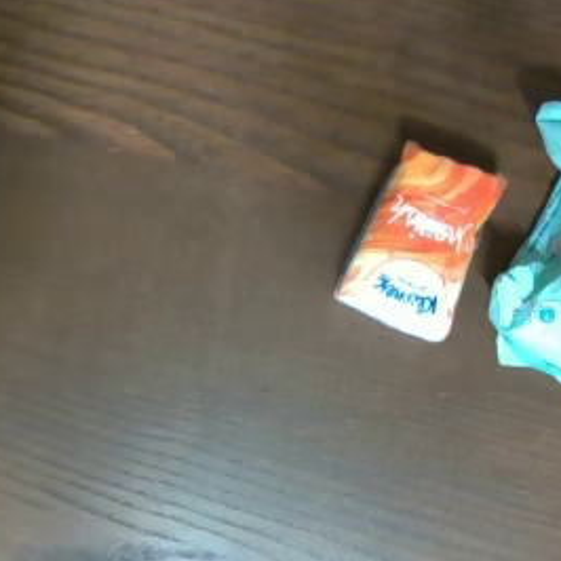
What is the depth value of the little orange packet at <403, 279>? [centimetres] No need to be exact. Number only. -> 29
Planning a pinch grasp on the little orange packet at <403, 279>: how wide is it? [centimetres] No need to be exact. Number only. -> 5
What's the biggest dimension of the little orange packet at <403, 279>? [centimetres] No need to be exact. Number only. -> 7
